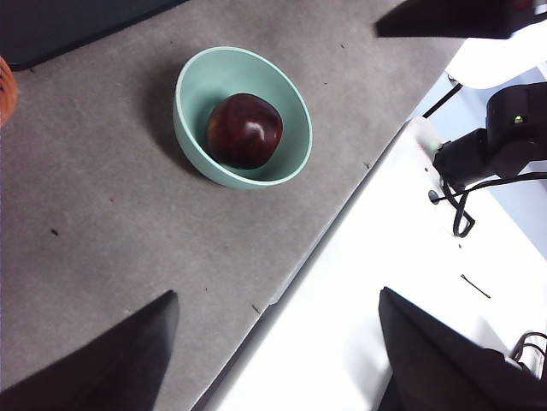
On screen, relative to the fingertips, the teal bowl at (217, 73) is higher.
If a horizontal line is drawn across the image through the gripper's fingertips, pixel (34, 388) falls below it.
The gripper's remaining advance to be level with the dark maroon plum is 20 cm.
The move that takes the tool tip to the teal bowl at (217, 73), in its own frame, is 5 cm left, 6 cm up and 24 cm forward.
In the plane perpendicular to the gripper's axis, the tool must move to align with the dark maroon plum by 3 cm left and 2 cm up.
